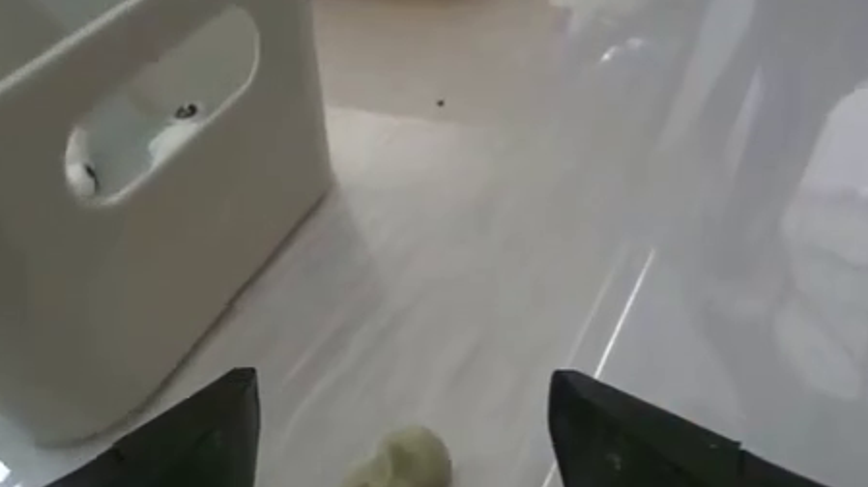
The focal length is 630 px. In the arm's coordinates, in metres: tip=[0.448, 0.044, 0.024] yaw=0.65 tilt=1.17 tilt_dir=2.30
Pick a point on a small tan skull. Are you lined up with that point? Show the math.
Small tan skull: at (397, 476)
Spot straight below the gripper: (416, 447)
Error right in the image: about -0.004 m
Error up in the image: about -0.006 m
Image right, in the arm's axes = (cos(yaw), sin(yaw)) = (cos(0.65), sin(0.65)) = (0.796, 0.605)
Image up, in the arm's axes = (-sin(yaw), cos(yaw)) = (-0.605, 0.796)
Move = error right * image right + error up * image up = -0.004 * (0.796, 0.605) + (-0.006) * (-0.605, 0.796) = (0.000, -0.007) m
Target = tip + move = (0.448, 0.044) + (0.000, -0.007) = (0.448, 0.037) m
Distance to move = sqrt(0.000^2 + (-0.007)^2) = 0.007 m
Lined up (within 0.02 m)? 0.007 < 0.02, so yes
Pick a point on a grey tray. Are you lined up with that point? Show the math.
Grey tray: at (18, 225)
Spot straight below the gripper: (416, 447)
Error right in the image: about -0.062 m
Error up in the image: about 0.019 m
Image right, in the arm's axes = (cos(yaw), sin(yaw)) = (cos(0.65), sin(0.65)) = (0.796, 0.605)
Image up, in the arm's axes = (-sin(yaw), cos(yaw)) = (-0.605, 0.796)
Move = error right * image right + error up * image up = -0.062 * (0.796, 0.605) + 0.019 * (-0.605, 0.796) = (-0.061, -0.022) m
Target = tip + move = (0.448, 0.044) + (-0.061, -0.022) = (0.387, 0.022) m
Distance to move = sqrt((-0.061)^2 + (-0.022)^2) = 0.065 m
Lined up (within 0.02 m)? 0.065 >= 0.02, so no
